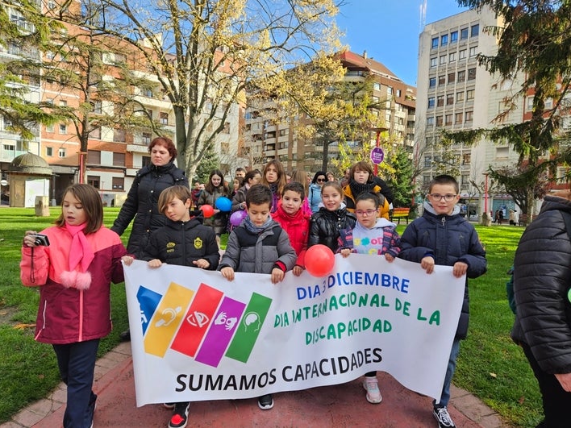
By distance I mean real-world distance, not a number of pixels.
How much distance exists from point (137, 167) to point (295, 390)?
48920 millimetres

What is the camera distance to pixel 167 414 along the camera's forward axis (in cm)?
287

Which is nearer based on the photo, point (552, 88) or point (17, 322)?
point (17, 322)

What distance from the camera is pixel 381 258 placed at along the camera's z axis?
304cm

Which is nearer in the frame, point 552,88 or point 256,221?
point 256,221

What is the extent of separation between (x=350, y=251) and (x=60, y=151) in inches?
1913

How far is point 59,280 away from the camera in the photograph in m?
2.36

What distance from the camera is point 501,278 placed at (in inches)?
295

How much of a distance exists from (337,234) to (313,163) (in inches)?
2140

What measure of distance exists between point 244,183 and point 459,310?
4015mm

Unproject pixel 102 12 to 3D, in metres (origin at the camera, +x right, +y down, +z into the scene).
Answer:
(-4.93, -5.44, 10.51)

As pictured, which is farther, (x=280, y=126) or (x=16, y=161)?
(x=280, y=126)

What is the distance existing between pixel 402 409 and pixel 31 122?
18.2 metres

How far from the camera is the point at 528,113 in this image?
4673 centimetres

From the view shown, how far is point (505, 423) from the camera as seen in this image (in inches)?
114

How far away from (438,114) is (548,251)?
64.3 m

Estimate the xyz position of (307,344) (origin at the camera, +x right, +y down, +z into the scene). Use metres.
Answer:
(0.17, 1.00, 3.01)

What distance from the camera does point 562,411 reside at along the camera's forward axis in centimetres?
183

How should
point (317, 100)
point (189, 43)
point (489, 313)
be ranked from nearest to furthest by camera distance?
point (489, 313) → point (189, 43) → point (317, 100)

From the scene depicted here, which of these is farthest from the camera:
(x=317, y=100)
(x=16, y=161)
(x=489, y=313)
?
(x=16, y=161)

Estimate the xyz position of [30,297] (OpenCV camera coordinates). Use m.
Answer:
(-3.50, 1.14, 5.32)

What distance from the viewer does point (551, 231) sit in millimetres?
1688

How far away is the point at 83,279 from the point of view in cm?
241
